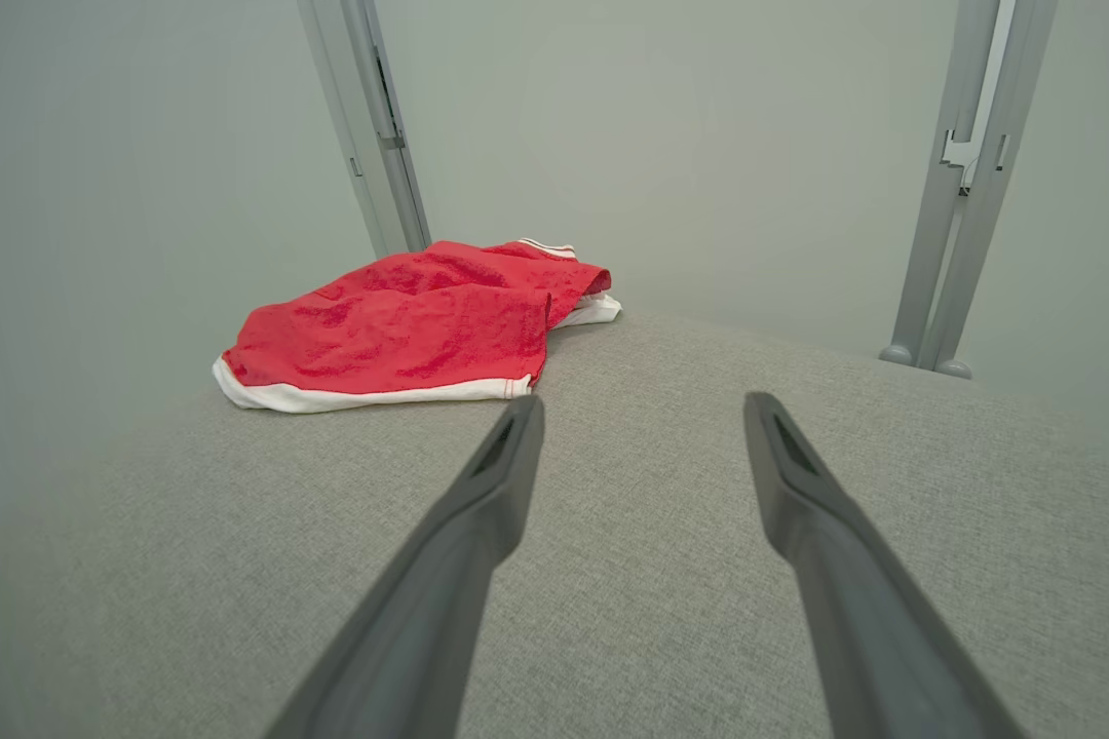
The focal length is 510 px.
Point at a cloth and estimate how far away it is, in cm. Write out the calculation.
Position in the image: (422, 329)
Opposite edges: (238, 337), (619, 309)
Span in pixels = √((619 - 238)² + (337 - 309)²) = 382 px
True span ≈ 32.7 cm
Depth = focal length · true span / span in pixels = 510 · 32.7 / 382 = 43.7 cm
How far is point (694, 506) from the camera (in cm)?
26.1
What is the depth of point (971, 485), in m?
0.261
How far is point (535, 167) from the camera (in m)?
0.891
